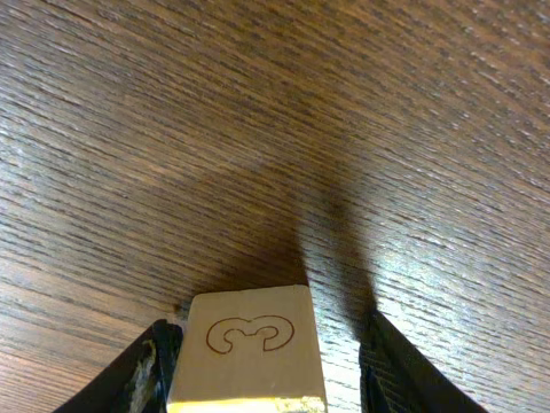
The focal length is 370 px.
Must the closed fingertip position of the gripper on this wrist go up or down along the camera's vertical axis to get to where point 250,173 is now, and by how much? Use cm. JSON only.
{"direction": "up", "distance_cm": 4.1}

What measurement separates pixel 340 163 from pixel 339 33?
24 millimetres

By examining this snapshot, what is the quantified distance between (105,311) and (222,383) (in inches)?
1.74

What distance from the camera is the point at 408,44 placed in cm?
6.6

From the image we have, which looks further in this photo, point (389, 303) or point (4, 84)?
point (389, 303)

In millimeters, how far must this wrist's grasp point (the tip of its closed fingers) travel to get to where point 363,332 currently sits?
29

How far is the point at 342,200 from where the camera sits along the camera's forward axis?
0.081 meters

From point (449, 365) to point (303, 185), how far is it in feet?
0.229

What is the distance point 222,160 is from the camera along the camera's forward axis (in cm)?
7.6

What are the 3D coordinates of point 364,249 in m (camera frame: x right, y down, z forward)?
(0.021, 0.010, 0.087)

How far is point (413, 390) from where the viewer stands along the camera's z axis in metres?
0.068

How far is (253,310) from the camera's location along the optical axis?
3.33 inches

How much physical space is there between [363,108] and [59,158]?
6.3 centimetres

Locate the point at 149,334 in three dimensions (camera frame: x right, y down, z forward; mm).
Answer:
(-29, 29, 83)

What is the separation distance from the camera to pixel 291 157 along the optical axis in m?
0.076

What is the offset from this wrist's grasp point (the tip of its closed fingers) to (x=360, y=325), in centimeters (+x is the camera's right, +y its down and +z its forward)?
(2.8, -0.3, 0.3)

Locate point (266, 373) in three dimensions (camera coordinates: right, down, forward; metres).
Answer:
(-0.002, 0.031, 0.069)

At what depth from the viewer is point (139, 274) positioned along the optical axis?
3.53 inches

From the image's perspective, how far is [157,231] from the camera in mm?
84

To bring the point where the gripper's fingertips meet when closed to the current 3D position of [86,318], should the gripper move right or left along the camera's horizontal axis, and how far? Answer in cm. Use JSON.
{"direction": "left", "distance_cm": 4.5}

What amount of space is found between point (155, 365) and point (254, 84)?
0.214 feet

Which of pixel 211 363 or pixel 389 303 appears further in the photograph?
pixel 389 303

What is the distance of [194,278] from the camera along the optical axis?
9.0cm

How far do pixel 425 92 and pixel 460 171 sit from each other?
0.019 metres
